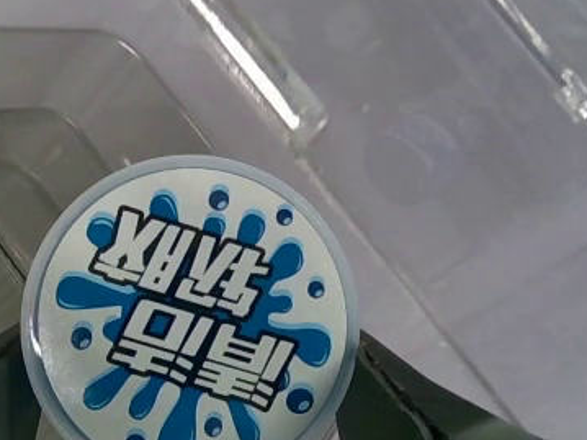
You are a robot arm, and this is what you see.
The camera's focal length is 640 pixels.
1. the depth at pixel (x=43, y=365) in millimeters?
109 mm.
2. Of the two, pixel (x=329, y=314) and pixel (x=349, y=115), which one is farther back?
Pixel (x=349, y=115).
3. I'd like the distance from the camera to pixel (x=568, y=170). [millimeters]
357 mm.
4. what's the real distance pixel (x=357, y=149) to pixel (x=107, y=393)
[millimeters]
291 mm.
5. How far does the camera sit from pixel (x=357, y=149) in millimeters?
384 mm.
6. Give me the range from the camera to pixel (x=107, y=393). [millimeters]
110 mm.
